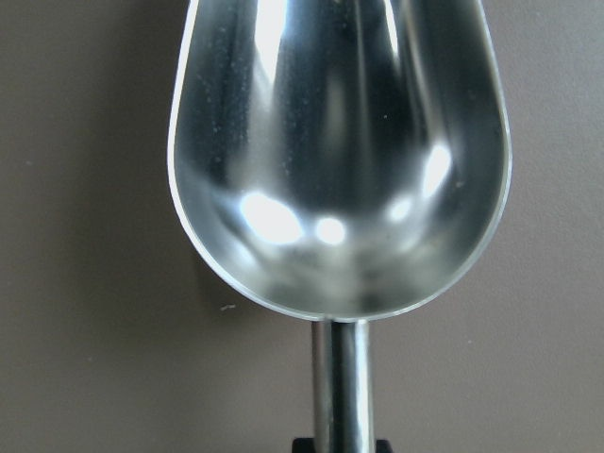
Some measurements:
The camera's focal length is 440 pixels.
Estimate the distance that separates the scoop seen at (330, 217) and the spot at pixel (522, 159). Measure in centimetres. 8.4 cm
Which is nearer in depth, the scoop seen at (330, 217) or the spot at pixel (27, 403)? the scoop seen at (330, 217)
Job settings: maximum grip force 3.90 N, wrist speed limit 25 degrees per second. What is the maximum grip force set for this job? 3.90 N
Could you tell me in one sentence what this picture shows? A shiny metal scoop with a rounded handle is seen from above over a plain, dull brownish-grey surface.
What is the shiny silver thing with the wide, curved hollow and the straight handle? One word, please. Scoop
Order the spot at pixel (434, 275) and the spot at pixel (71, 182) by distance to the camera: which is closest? the spot at pixel (434, 275)
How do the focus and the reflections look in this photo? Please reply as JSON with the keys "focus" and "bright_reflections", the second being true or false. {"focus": "slightly soft", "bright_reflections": true}
